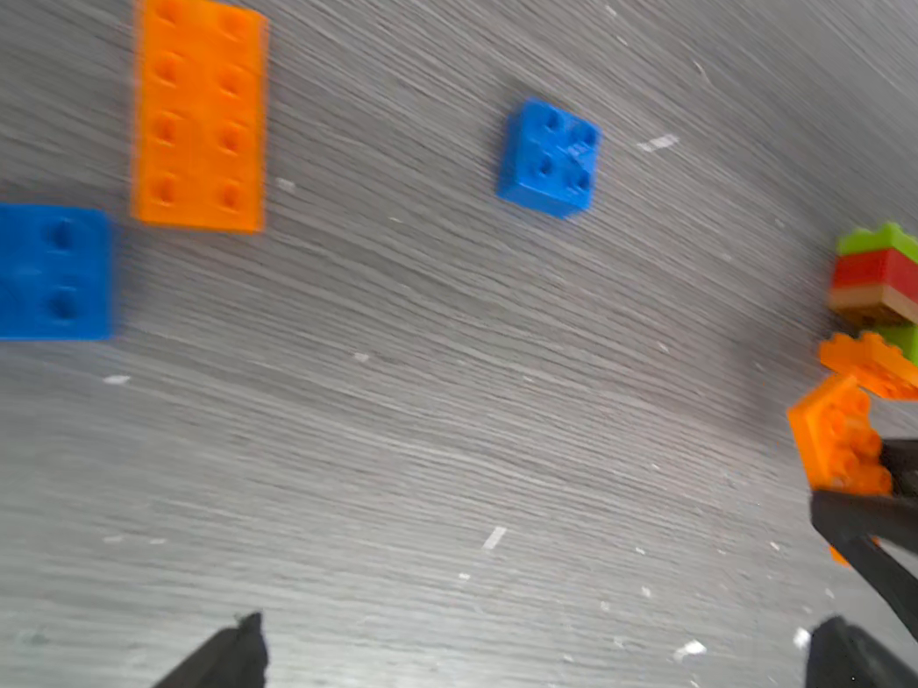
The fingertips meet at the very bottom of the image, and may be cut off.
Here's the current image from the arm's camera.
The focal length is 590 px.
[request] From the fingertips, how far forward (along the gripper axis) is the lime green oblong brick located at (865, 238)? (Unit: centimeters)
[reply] About 23.2 cm
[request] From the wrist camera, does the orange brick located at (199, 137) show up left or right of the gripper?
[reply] Left
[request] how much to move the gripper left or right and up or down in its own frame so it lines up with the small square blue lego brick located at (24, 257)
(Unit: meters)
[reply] Left by 0.124 m / up by 0.038 m
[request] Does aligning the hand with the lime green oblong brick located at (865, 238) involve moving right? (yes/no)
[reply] Yes
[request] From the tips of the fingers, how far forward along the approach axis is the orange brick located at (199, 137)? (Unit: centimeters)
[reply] About 11.4 cm
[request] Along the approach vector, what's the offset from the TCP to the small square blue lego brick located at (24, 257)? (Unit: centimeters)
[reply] About 7.4 cm
